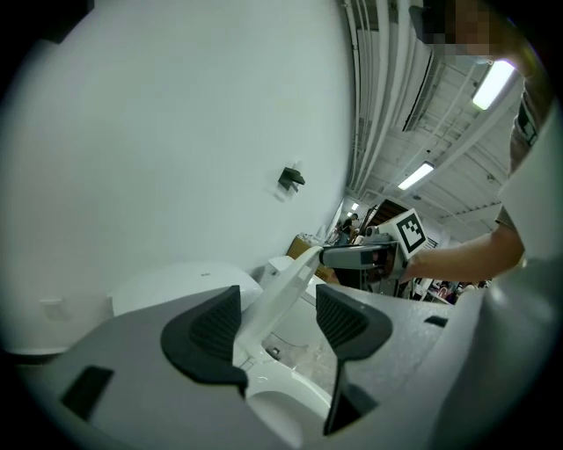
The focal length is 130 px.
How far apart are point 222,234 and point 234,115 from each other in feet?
1.58

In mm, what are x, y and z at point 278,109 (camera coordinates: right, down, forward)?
(-8, -503, 486)

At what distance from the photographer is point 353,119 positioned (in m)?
1.52

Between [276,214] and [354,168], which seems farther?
[354,168]

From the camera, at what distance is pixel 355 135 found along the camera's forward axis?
1747 millimetres

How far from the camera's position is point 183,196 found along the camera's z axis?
0.36m

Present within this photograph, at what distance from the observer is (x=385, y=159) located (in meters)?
2.29

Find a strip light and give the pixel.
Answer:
[494, 82]

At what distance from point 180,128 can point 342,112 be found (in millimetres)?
1543

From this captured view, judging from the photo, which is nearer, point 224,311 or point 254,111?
point 224,311

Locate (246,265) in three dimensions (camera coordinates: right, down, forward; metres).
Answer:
(-0.243, 0.316, 0.921)

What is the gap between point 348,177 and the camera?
11.552ft

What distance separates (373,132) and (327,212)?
5.890ft

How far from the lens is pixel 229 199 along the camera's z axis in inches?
20.70

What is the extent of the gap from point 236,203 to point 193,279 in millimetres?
385

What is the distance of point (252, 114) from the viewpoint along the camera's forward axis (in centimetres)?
40.9

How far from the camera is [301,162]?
2.617 ft

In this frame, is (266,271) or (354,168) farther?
(354,168)
